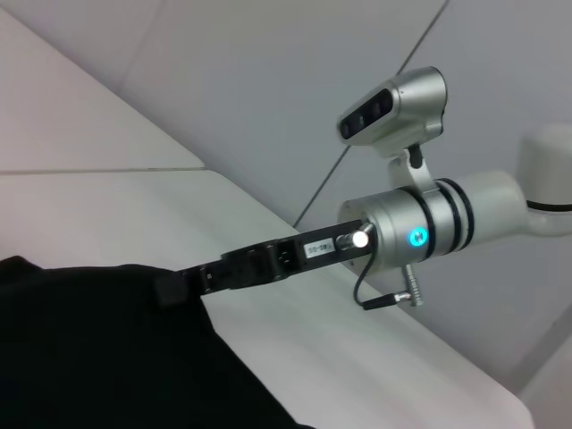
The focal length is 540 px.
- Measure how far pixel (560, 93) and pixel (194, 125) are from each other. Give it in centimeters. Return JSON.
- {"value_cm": 52.7}
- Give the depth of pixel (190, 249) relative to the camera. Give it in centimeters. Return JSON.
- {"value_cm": 55.4}
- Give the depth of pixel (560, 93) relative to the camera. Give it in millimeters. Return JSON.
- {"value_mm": 715}
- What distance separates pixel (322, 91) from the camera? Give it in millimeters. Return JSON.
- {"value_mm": 804}
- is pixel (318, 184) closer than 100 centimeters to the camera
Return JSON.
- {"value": true}
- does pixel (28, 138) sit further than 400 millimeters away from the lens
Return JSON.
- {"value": true}
